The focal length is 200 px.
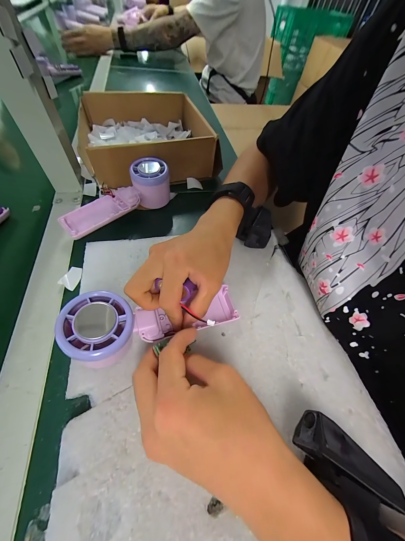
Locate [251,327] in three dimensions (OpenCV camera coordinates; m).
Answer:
(0.055, 0.064, 0.230)

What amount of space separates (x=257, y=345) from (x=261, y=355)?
0.036 feet

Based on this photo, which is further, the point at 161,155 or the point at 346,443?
the point at 161,155

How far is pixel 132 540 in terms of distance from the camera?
5.48 inches

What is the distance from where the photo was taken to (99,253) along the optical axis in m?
0.264

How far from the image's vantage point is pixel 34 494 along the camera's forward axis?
153mm

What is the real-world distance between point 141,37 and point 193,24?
21.6 cm

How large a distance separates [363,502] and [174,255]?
0.681ft

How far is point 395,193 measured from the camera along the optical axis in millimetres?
163

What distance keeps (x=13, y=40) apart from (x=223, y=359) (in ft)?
1.243

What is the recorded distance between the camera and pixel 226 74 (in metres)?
0.943

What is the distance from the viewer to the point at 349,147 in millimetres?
181

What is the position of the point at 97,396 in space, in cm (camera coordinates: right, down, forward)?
(-9.3, 11.1, 18.1)

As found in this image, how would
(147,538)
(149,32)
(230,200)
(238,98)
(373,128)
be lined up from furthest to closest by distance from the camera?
(238,98), (149,32), (230,200), (373,128), (147,538)

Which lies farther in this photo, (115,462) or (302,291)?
(302,291)

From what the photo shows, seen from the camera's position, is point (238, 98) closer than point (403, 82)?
No

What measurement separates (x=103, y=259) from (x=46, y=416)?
16.4cm

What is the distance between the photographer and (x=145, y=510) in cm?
14.7

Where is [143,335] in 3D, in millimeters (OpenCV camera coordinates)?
(-56, 61, 194)

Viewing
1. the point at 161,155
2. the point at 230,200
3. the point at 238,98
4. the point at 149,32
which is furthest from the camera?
the point at 238,98

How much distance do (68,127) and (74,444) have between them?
84.5cm

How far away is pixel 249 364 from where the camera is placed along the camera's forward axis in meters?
0.211

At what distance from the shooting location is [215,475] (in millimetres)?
114
